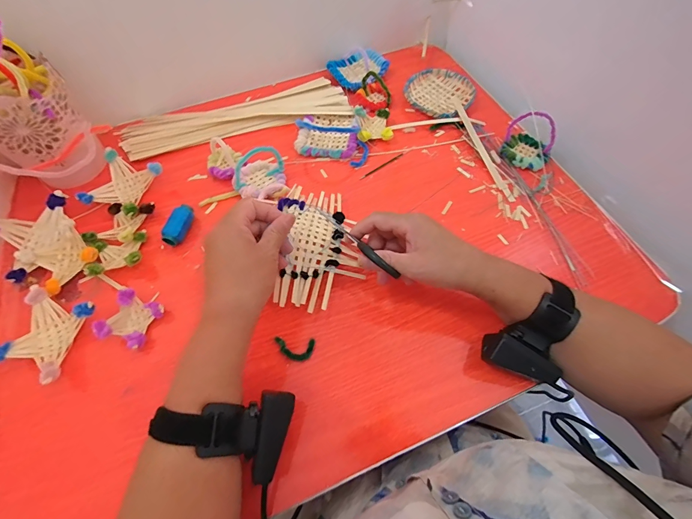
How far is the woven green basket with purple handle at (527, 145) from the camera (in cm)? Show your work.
Endpoints: (531, 111), (531, 171)
Actual size: about 8.5 cm
Size in the image = 171 - 111 = 60 px
Focal length: about 340 px
Depth = focal length * actual size / size in the image = 340 * 8.5 / 60 = 48.2 cm
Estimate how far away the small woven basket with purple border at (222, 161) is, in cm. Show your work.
Endpoints: (220, 138), (220, 179)
Actual size: about 6.0 cm
Size in the image = 179 - 138 = 41 px
Depth = focal length * actual size / size in the image = 340 * 6.0 / 41 = 49.8 cm
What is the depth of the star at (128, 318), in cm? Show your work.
Endpoints: (94, 333), (158, 293)
Actual size: about 8.5 cm
Size in the image = sqrt((158 - 94)^2 + (333 - 293)^2) = 75 px
Depth = focal length * actual size / size in the image = 340 * 8.5 / 75 = 38.5 cm
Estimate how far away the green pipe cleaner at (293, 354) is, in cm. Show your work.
Endpoints: (274, 341), (315, 343)
Actual size: about 4.5 cm
Size in the image = sqrt((315 - 274)^2 + (343 - 341)^2) = 41 px
Depth = focal length * actual size / size in the image = 340 * 4.5 / 41 = 37.3 cm
